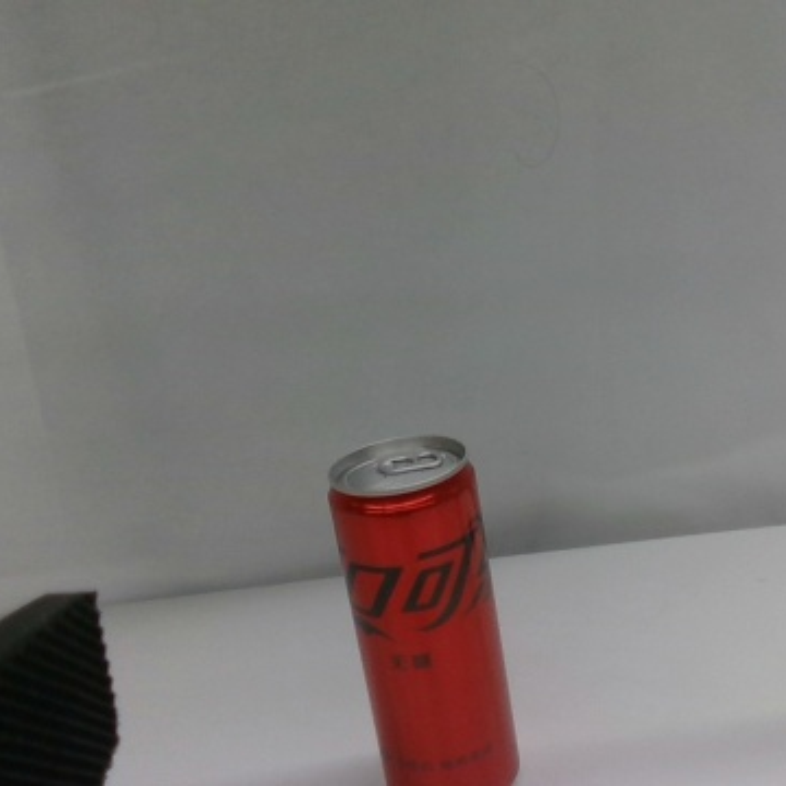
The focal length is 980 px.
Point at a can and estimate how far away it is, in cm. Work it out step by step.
Location: (405, 498)
Edge pixels: (356, 626), (494, 605)
Span in pixels = sqrt((494 - 356)**2 + (626 - 605)**2) = 140 px
Physical span ~ 5.3 cm
Distance from the camera = focal length * physical span / span in pixels = 980 * 5.3 / 140 = 37.1 cm
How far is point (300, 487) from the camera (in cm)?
61.7
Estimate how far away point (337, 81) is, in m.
0.543
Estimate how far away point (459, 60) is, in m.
0.542
